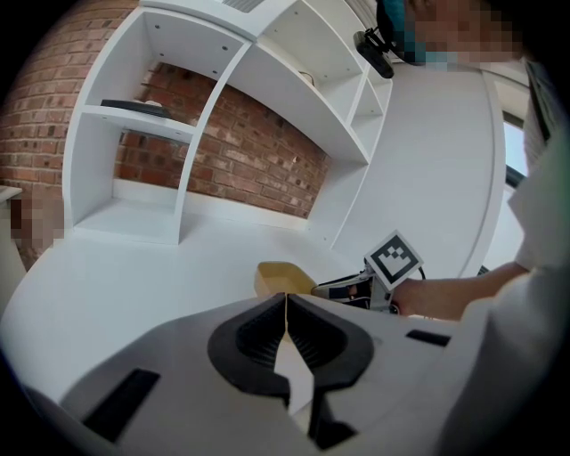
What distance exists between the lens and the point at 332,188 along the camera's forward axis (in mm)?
776

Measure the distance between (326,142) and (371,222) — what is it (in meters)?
0.598

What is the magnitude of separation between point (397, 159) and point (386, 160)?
0.254 feet

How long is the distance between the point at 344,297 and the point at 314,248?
0.440 m

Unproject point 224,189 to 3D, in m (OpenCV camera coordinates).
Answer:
(-0.279, -0.176, 0.587)

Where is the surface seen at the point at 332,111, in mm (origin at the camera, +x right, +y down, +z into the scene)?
(159, -385, 355)

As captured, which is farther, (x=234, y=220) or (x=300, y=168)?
(x=300, y=168)

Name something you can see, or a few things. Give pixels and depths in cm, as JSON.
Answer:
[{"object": "container", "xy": [280, 276], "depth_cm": 31.5}]

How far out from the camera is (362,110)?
0.587 m

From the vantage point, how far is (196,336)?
0.041 meters

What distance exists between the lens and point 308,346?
7.3 cm

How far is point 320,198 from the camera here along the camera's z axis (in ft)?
2.743

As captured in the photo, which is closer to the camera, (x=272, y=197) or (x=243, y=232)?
(x=243, y=232)

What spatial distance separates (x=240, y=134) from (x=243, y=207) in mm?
327

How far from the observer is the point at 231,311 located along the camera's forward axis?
68 mm

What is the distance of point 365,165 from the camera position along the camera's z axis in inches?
24.87

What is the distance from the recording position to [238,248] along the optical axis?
0.388 metres

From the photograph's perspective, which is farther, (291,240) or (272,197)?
(272,197)
